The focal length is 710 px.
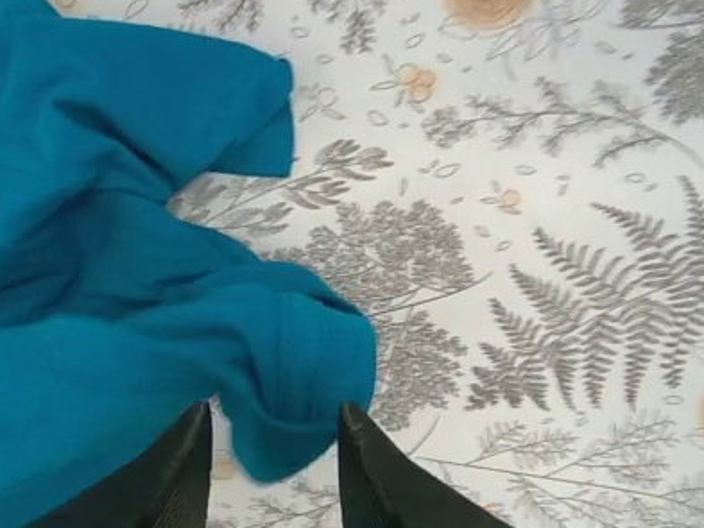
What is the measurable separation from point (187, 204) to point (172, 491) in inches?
8.57

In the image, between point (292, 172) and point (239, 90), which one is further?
point (292, 172)

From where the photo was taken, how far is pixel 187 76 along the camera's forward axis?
0.898 feet

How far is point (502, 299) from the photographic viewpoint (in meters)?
0.335

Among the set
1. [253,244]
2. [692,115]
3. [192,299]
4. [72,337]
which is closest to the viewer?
[72,337]

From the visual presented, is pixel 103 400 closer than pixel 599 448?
Yes

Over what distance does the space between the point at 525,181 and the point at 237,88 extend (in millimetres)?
137

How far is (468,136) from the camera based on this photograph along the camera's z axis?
0.326 meters

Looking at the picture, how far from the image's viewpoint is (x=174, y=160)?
27.4cm

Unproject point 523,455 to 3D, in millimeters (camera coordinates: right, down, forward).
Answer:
(83, 93, 344)

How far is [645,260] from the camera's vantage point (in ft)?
1.132

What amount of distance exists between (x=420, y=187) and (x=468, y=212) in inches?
0.99

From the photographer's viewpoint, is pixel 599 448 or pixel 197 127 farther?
pixel 599 448

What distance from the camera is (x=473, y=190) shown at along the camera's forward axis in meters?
0.328

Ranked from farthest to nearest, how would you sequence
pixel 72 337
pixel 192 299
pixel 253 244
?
pixel 253 244, pixel 192 299, pixel 72 337

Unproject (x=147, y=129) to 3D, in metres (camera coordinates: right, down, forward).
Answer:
(-0.077, -0.051, 0.265)

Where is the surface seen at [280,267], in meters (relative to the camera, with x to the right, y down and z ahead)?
(-0.030, 0.002, 0.287)

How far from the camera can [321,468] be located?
1.073ft

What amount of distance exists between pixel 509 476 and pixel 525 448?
1.6cm

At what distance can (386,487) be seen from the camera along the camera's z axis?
0.317 ft

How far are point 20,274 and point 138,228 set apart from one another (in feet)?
0.159

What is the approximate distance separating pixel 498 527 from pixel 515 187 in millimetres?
263

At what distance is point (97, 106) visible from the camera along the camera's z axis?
0.824ft
